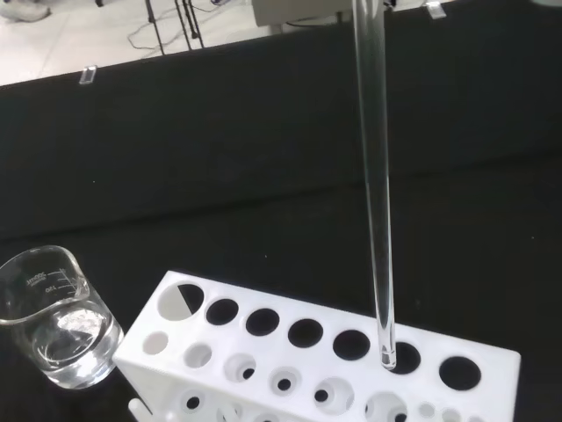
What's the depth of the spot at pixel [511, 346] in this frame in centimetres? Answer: Approximately 38.8 cm
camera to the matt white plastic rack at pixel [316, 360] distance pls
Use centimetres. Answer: Approximately 30.7 cm
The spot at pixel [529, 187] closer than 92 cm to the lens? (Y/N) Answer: Y
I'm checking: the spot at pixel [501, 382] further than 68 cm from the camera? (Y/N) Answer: N
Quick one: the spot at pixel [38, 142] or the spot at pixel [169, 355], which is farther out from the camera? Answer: The spot at pixel [38, 142]
